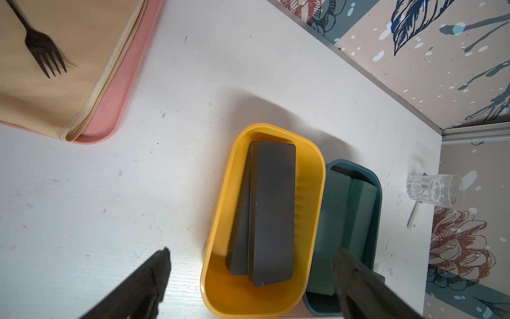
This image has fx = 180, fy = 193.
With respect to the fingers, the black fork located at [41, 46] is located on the left.
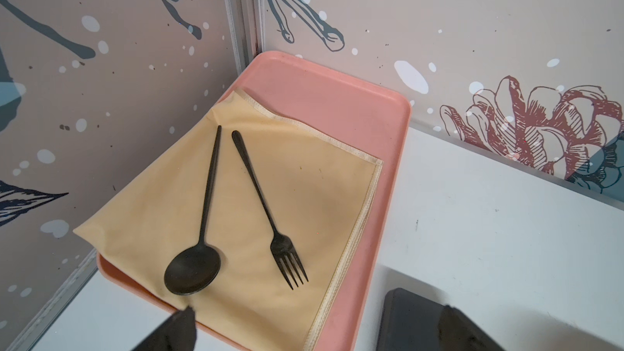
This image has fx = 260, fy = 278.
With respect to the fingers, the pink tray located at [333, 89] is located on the right.
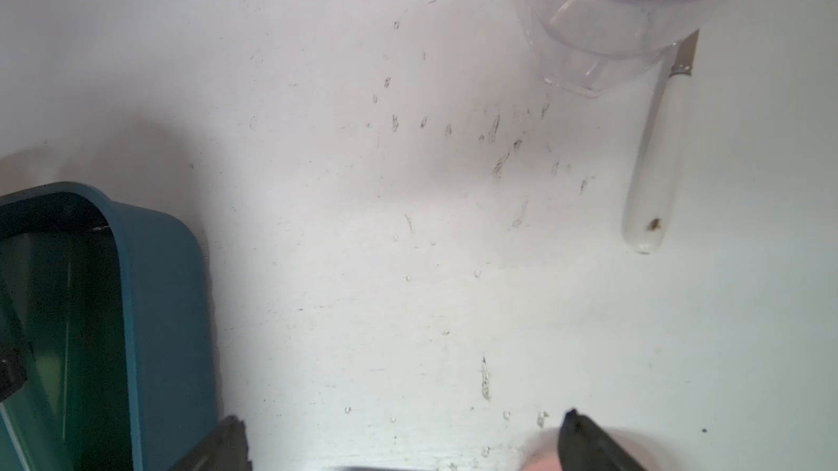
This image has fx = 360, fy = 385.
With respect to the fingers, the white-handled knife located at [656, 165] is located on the right.
